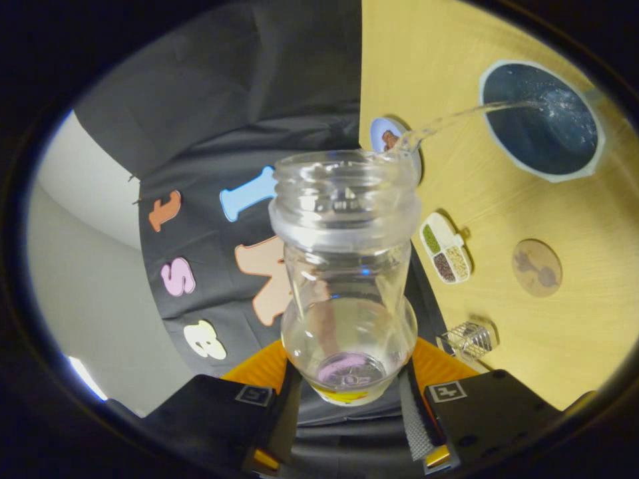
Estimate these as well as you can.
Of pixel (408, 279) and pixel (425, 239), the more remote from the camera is pixel (408, 279).
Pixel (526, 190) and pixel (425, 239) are 298 millimeters apart.
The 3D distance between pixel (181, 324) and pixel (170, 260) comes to 385 millimeters.
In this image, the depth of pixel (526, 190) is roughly 149 millimeters.
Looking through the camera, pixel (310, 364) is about 88 millimeters away.
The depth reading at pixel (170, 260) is 969 millimeters.
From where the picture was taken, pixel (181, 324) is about 872 millimeters away.
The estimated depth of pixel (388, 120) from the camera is 345 millimeters.
